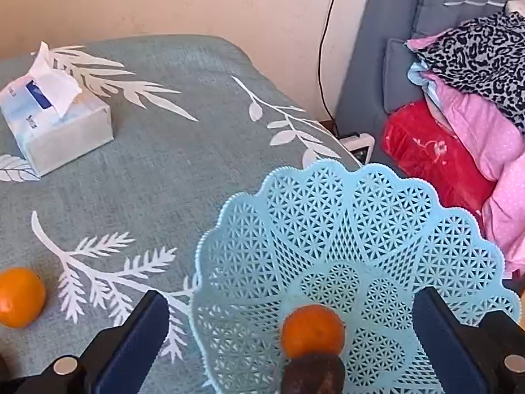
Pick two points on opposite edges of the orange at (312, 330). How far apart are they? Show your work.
Actual size: about 3.9 cm
Endpoints: (280, 333), (345, 328)
Size in pixels = sqrt((345 - 280)^2 + (333 - 328)^2) = 65 px
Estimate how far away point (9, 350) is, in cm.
15.5
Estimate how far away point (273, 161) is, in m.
0.337
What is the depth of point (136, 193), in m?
0.276
